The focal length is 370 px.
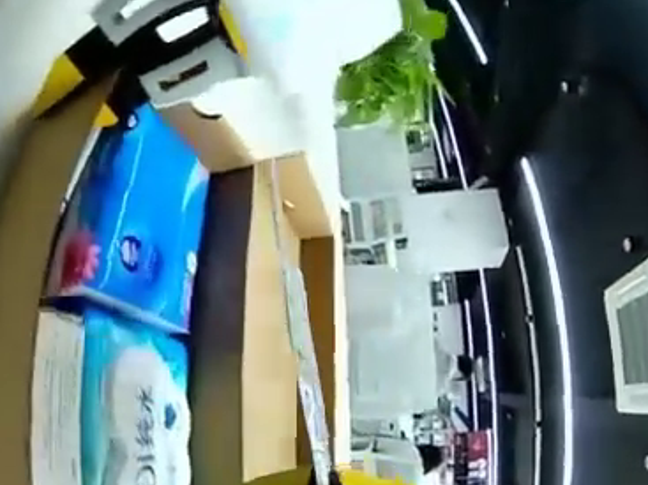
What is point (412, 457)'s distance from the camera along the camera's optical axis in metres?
2.21

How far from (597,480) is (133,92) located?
4014 mm

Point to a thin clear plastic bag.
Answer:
(299, 332)

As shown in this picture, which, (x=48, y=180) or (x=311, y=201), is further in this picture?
(x=311, y=201)

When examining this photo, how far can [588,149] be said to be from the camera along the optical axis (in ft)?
8.90

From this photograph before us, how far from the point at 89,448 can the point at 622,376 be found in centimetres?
300.1

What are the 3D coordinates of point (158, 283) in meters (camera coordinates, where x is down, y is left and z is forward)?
(0.022, 0.100, 0.208)

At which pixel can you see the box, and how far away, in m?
[9,332], 0.104 m

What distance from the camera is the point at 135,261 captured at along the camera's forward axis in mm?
191

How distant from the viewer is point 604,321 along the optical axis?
2.57 metres

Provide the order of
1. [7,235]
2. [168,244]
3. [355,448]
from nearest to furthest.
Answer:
[7,235] → [168,244] → [355,448]

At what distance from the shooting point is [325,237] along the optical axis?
0.43 metres

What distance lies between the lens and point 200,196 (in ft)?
0.89

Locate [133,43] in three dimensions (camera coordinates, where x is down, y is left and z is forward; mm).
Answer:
(-105, 92, 150)

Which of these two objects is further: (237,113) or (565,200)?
(565,200)

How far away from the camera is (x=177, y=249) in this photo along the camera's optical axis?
0.23 m

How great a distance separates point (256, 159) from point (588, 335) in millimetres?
3675

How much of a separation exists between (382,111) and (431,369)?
0.73m

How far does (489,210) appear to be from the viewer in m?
5.10
